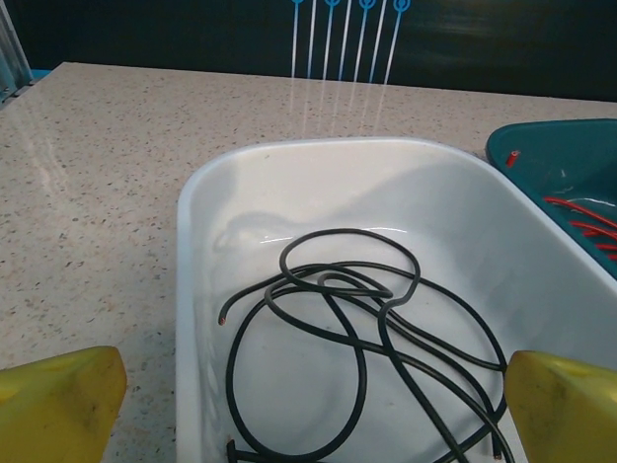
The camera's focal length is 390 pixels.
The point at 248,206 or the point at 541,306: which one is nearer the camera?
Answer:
the point at 541,306
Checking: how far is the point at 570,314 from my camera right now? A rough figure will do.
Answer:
16 centimetres
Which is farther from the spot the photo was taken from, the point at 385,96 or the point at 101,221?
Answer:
the point at 385,96
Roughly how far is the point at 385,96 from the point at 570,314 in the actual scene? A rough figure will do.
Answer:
32 centimetres
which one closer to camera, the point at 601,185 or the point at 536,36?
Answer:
the point at 601,185
